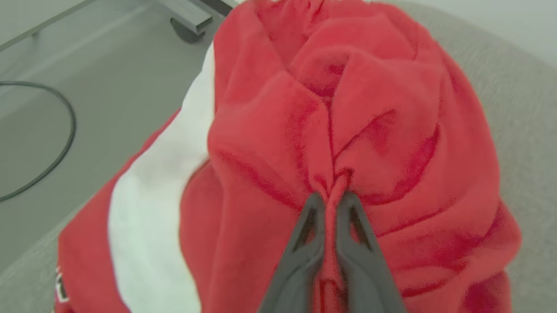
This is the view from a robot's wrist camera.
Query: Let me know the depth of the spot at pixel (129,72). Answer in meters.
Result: 0.708 meters.
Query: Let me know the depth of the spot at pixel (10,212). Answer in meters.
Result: 0.525 meters.
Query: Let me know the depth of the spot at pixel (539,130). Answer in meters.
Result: 0.198 meters.
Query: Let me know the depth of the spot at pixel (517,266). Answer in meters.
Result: 0.141 meters.
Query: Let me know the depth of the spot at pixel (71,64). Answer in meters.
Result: 0.732 meters.
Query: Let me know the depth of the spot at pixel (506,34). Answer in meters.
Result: 0.340 meters.
